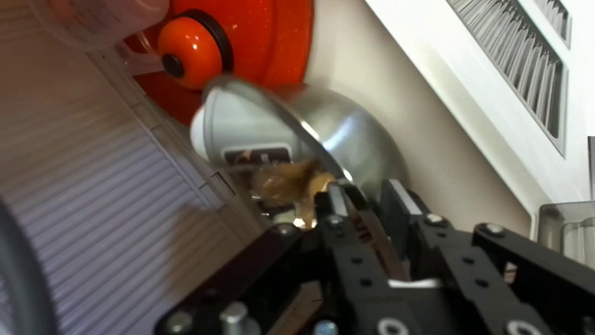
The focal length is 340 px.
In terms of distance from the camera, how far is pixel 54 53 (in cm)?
41.8

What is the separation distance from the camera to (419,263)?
124mm

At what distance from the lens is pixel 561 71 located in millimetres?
355

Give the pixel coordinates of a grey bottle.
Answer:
(251, 123)

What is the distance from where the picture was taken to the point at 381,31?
0.232 meters

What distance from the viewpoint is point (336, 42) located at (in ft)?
0.854

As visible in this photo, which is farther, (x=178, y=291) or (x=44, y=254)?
(x=178, y=291)

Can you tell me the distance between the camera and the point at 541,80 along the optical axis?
304 millimetres

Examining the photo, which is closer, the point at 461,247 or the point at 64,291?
the point at 461,247

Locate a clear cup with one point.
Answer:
(102, 23)

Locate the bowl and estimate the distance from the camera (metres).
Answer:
(367, 135), 0.189 metres

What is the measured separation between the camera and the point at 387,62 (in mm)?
239

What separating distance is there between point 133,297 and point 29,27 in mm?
347

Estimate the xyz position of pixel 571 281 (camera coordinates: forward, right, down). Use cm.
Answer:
(9.7, 7.7, 3.2)

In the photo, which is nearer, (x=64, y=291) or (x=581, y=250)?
(x=581, y=250)

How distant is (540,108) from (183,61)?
0.304m

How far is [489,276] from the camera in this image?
0.301 feet

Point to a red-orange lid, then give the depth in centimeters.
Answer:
(251, 42), 30.8 centimeters

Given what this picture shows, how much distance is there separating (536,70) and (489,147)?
16.8 centimetres

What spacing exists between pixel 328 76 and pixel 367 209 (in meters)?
0.146

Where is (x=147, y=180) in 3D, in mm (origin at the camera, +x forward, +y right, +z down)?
(423, -187, 15)
